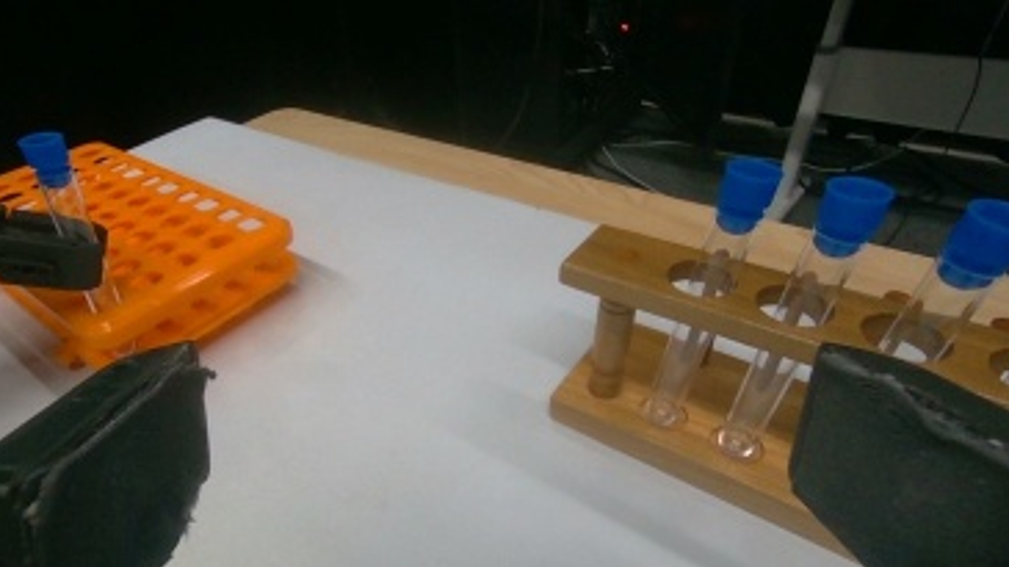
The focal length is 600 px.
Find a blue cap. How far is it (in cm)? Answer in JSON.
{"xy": [753, 175], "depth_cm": 17.8}
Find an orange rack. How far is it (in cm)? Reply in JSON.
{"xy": [197, 247], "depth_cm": 32.9}
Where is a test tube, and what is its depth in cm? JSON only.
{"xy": [852, 208], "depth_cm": 16.5}
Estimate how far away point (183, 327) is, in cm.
31.8
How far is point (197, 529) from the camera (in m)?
0.245
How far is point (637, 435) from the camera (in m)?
0.247
